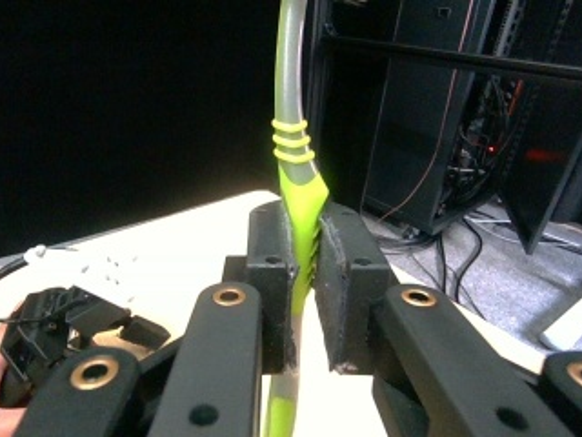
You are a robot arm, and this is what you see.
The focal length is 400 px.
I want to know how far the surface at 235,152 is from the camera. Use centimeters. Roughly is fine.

134 cm

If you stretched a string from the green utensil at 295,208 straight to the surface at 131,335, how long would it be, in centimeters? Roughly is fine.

28 cm

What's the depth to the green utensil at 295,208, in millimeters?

99 mm

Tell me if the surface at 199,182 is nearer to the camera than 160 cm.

yes

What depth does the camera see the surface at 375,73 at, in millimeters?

1500 mm

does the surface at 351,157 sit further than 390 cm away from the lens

no

